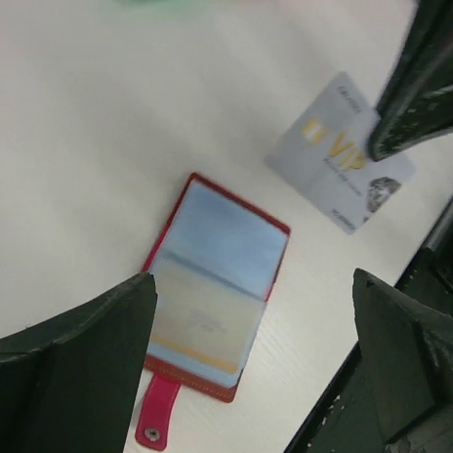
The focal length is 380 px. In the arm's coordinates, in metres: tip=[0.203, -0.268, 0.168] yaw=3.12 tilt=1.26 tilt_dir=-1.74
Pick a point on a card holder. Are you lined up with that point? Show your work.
Card holder: pixel (213, 261)
Where the gripper would land, going straight down: (167, 322)
Error right in the picture ≈ 0.032 m
Error up in the picture ≈ 0.050 m
Picture right, in the arm's axes = (cos(yaw), sin(yaw)) = (cos(3.12), sin(3.12)) = (-1.000, 0.022)
Picture up, in the arm's axes = (-sin(yaw), cos(yaw)) = (-0.022, -1.000)
Move = error right × picture right + error up × picture up = 0.032 × (-1.000, 0.022) + 0.050 × (-0.022, -1.000) = (-0.033, -0.049) m
Target = tip + move = (0.203, -0.268) + (-0.033, -0.049) = (0.170, -0.317) m
Length of the move = √((-0.033)² + (-0.049)²) = 0.059 m
Lined up (within 0.02 m)? 0.059 ≥ 0.02, so no
